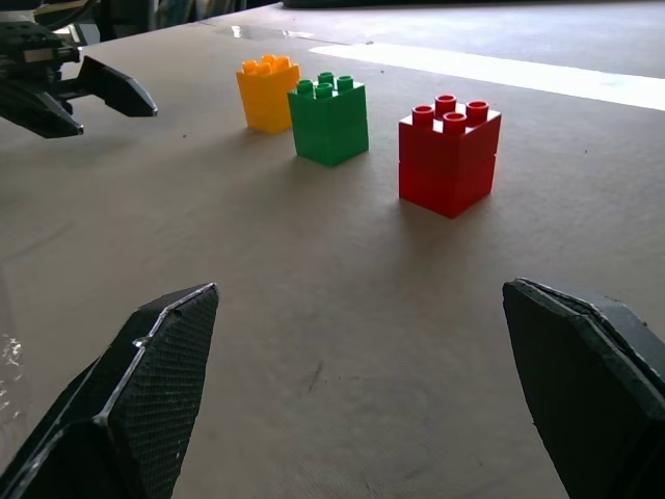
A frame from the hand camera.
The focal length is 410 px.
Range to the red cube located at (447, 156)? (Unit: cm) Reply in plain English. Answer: The z-distance from the camera to the red cube located at (447, 156) is 17 cm.
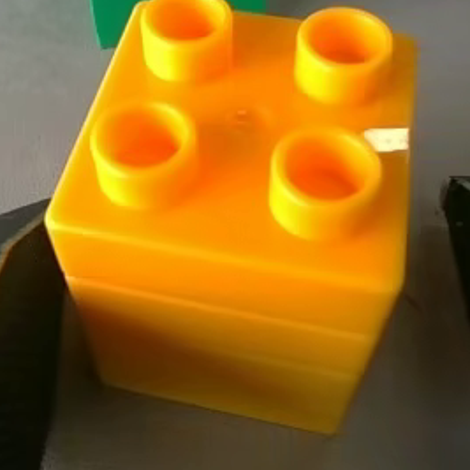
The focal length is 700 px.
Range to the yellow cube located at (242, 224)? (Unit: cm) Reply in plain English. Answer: The z-distance from the camera to the yellow cube located at (242, 224) is 7 cm.
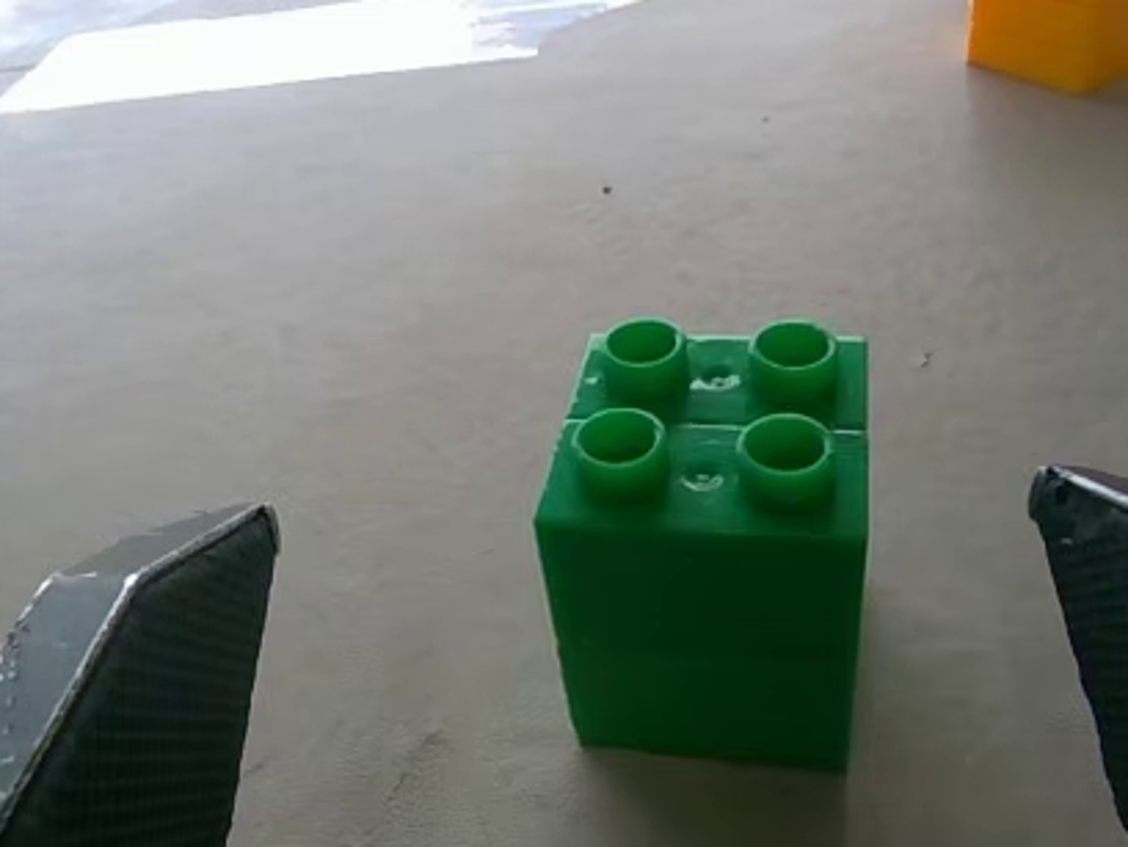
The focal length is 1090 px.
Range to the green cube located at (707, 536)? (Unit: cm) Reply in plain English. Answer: The z-distance from the camera to the green cube located at (707, 536) is 11 cm.
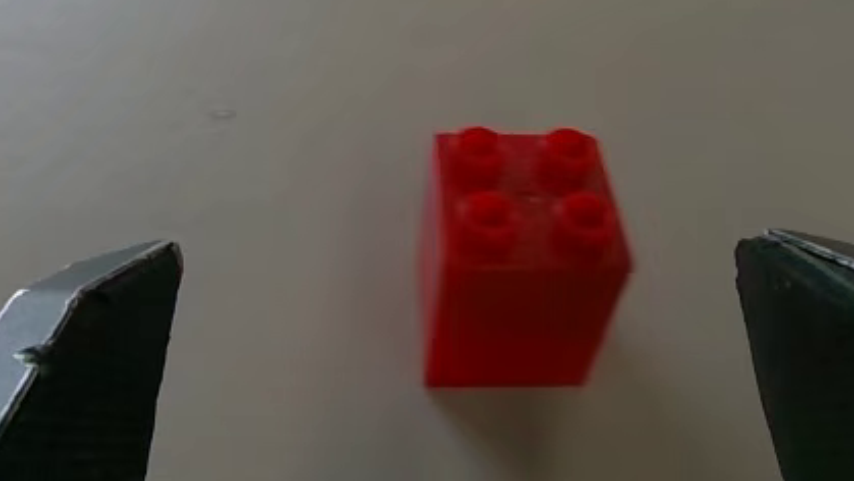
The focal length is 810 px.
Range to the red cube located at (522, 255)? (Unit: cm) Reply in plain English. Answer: The z-distance from the camera to the red cube located at (522, 255) is 13 cm.
